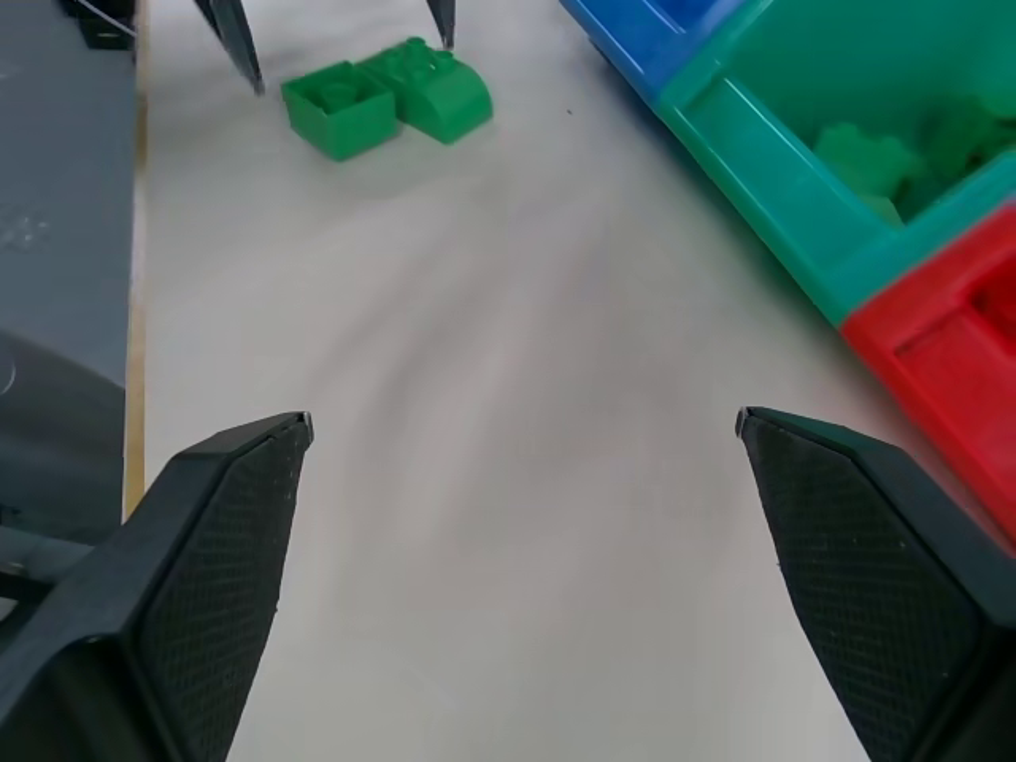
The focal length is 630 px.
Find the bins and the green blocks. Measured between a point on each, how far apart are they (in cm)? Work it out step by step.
Bins: at (826, 191), depth ~ 18.9 cm
Green blocks: at (381, 97), depth ~ 24.3 cm
Gap in the image plane ~ 15.4 cm
Depth gap = 24.3 - 18.9 = 5.4 cm
Distance = sqrt(gap in the image plane**2 + depth gap**2) = sqrt(15.4**2 + 5.4**2) = 16.3 cm
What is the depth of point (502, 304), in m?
0.210
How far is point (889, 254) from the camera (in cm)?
17.4
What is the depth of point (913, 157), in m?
0.232
